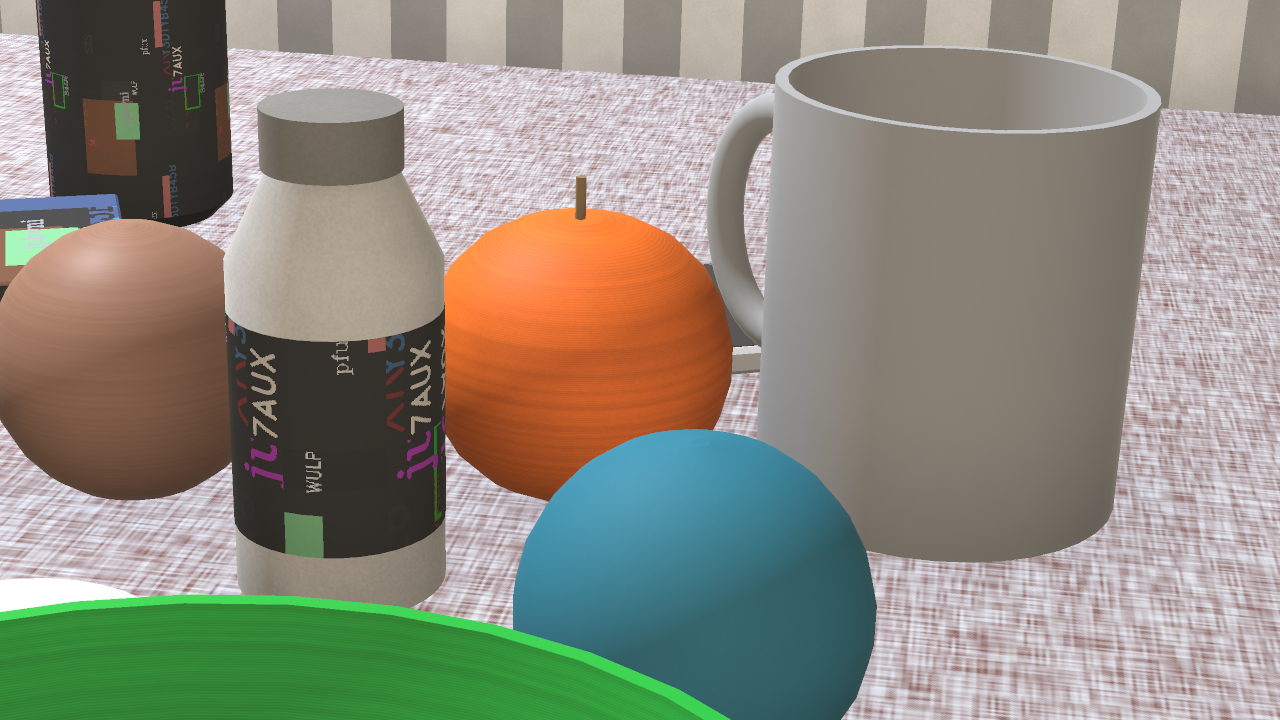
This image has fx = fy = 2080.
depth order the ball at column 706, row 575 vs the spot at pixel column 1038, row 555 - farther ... The spot at pixel column 1038, row 555.
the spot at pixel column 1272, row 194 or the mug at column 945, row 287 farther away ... The spot at pixel column 1272, row 194.
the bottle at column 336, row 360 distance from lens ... 42 cm.
